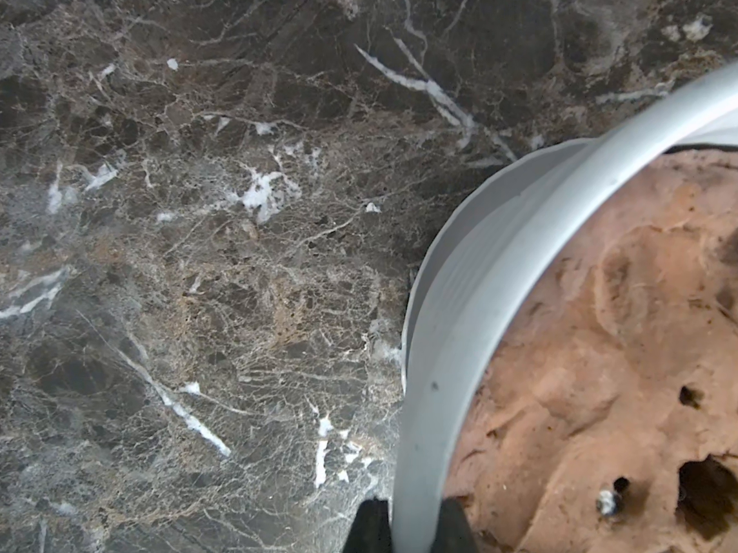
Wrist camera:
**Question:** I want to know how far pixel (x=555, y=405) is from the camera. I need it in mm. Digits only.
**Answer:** 114

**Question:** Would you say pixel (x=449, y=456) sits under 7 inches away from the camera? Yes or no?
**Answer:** yes

